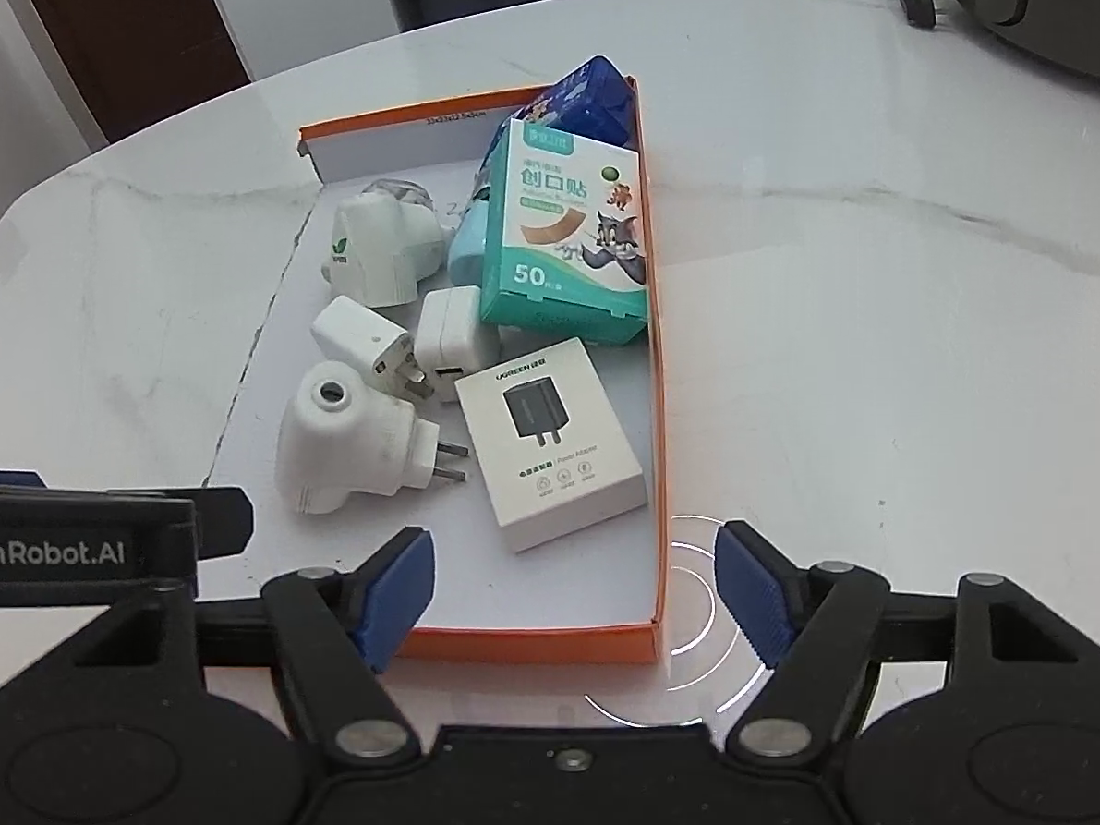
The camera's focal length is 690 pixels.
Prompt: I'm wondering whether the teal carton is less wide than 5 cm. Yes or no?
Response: no

